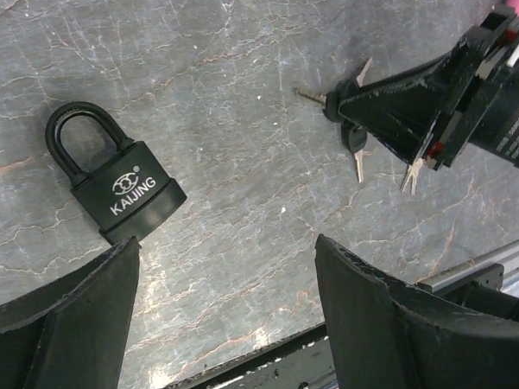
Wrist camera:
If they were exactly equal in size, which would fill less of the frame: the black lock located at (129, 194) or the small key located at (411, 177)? the small key
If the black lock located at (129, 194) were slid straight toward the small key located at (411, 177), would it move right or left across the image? right
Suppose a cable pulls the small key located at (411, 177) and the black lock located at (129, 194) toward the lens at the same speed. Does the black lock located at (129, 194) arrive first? yes
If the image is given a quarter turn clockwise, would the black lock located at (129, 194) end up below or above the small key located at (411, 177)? above
